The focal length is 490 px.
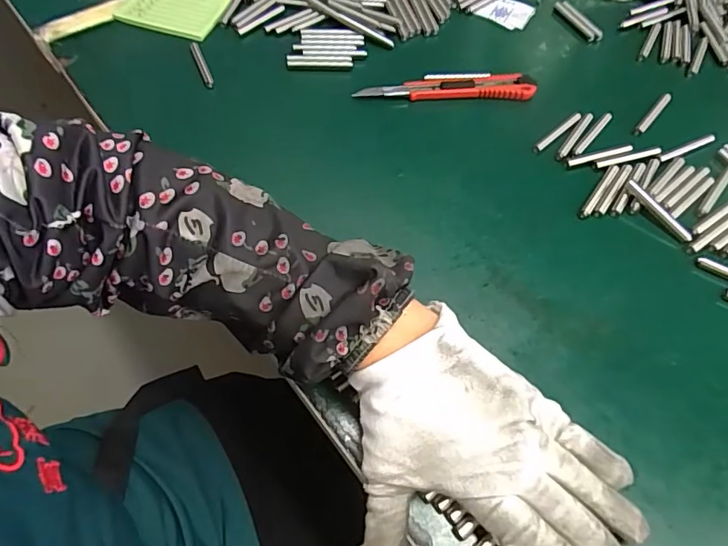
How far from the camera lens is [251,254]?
9.62 inches

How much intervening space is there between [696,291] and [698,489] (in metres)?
0.134

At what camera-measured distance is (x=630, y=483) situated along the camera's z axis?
26.7 cm

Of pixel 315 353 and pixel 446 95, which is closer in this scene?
pixel 315 353

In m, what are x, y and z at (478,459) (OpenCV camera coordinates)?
(0.056, 0.092, 0.242)

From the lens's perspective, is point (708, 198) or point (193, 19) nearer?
point (708, 198)

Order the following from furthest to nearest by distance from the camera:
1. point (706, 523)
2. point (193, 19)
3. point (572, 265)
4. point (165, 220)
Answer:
point (193, 19)
point (572, 265)
point (706, 523)
point (165, 220)

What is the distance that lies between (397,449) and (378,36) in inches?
15.42

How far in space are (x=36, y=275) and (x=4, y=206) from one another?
0.109 feet

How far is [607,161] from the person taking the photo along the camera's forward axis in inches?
15.47

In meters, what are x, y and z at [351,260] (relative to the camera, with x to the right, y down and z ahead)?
(-0.006, -0.006, 0.240)

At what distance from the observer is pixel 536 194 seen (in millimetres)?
380

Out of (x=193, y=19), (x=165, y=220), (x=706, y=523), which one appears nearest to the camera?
(x=165, y=220)

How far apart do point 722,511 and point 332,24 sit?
19.15 inches

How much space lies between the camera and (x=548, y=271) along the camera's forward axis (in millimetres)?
338

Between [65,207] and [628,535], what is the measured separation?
314 millimetres

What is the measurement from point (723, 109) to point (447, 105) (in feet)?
0.799

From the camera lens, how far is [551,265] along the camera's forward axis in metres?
0.342

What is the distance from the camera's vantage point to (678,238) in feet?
1.172

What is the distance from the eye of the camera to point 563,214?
37.1 cm

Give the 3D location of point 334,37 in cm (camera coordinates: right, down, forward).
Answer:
(-2.8, -22.5, 47.0)

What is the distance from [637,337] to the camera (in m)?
0.316
